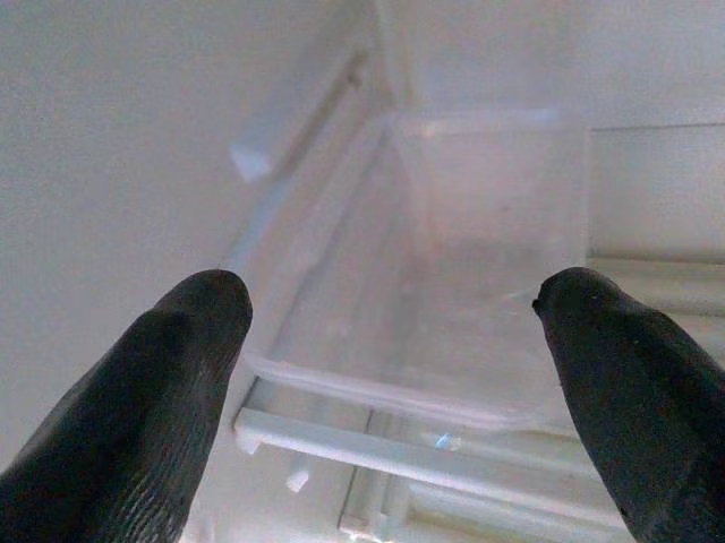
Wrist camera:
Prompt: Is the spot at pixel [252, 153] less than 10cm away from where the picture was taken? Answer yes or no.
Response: No.

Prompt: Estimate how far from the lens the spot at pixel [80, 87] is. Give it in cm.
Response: 11.8cm.

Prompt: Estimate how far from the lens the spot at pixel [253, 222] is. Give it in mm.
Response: 190mm.

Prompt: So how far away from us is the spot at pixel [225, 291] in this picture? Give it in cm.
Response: 9.2cm.

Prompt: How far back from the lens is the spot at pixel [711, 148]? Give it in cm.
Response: 25.9cm.

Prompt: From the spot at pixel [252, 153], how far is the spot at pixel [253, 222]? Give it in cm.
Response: 2.8cm.

